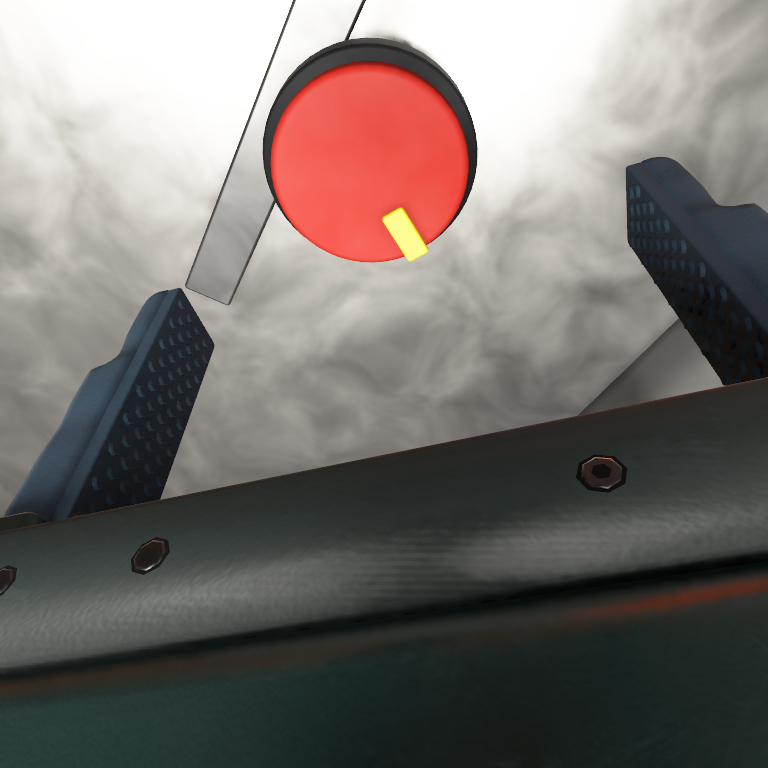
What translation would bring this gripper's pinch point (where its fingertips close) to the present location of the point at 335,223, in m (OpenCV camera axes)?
(-0.029, -0.055, 0.164)

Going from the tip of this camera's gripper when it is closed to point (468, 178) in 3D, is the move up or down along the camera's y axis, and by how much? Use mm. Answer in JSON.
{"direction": "up", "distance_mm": 78}

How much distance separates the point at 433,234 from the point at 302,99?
0.093 metres

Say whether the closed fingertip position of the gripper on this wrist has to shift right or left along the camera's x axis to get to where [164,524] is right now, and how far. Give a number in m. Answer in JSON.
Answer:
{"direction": "left", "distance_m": 0.030}

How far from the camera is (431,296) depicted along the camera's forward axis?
1.254 ft

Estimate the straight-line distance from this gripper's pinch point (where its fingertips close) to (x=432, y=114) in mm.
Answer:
162

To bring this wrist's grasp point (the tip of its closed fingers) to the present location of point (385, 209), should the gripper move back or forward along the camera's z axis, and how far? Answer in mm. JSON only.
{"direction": "forward", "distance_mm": 159}

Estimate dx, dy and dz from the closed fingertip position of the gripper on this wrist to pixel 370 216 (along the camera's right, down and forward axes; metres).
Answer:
(-0.011, -0.058, 0.161)

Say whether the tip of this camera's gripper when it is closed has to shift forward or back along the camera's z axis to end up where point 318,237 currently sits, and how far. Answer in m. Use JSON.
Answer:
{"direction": "forward", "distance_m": 0.169}

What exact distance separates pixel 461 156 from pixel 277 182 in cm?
9.3

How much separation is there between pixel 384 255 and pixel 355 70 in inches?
3.66

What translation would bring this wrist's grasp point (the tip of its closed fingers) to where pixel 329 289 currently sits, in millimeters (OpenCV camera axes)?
(-38, -30, 229)

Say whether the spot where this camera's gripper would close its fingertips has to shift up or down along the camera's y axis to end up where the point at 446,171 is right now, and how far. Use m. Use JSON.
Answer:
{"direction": "up", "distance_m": 0.076}

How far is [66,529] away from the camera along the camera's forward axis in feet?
0.247

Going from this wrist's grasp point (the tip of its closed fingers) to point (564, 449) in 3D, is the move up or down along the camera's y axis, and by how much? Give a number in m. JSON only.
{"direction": "down", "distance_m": 0.037}

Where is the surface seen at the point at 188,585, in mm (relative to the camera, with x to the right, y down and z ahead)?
(-21, 21, 63)

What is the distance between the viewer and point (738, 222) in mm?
104

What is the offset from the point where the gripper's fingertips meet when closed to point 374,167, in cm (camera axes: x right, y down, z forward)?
(-0.8, -7.8, 14.5)

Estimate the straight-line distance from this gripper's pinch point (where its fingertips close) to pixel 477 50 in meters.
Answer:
0.200

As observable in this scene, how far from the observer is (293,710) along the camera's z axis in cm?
4.9
